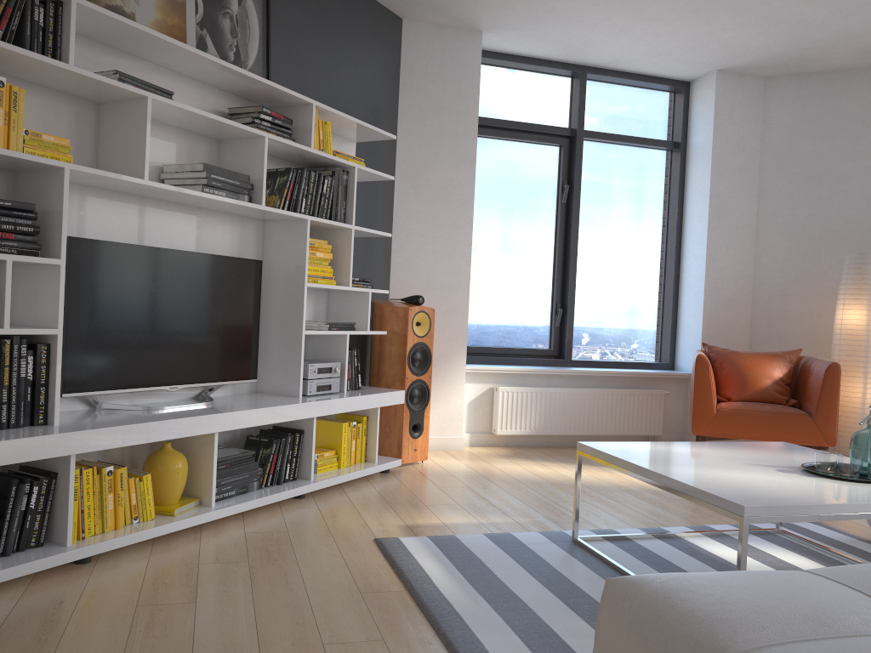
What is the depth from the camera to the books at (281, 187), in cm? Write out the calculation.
Edge pixels: (280, 168), (277, 208)
Physical size parallel to the image plane ≈ 20.5 cm
Size in pixels = √((280 − 277)² + (208 − 168)²) = 40 px
Focal length ≈ 750 px
Distance from the camera = focal length × physical size ÷ size in pixels = 750 × 20.5 ÷ 40 = 384.4 cm
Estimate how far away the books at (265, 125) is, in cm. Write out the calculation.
Edge pixels: (232, 117), (292, 135)
Physical size parallel to the image plane ≈ 31.5 cm
Size in pixels = √((292 − 232)² + (135 − 117)²) = 63 px
Distance from the camera = focal length × physical size ÷ size in pixels = 750 × 31.5 ÷ 63 = 375.0 cm
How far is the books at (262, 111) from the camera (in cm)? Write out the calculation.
Edge pixels: (227, 108), (291, 119)
Physical size parallel to the image plane ≈ 32.7 cm
Size in pixels = √((291 − 227)² + (119 − 108)²) = 65 px
Distance from the camera = focal length × physical size ÷ size in pixels = 750 × 32.7 ÷ 65 = 377.3 cm
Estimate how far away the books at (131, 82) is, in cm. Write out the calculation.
Edge pixels: (97, 71), (173, 98)
Physical size parallel to the image plane ≈ 32.8 cm
Size in pixels = √((173 − 97)² + (98 − 71)²) = 81 px
Distance from the camera = focal length × physical size ÷ size in pixels = 750 × 32.8 ÷ 81 = 303.7 cm
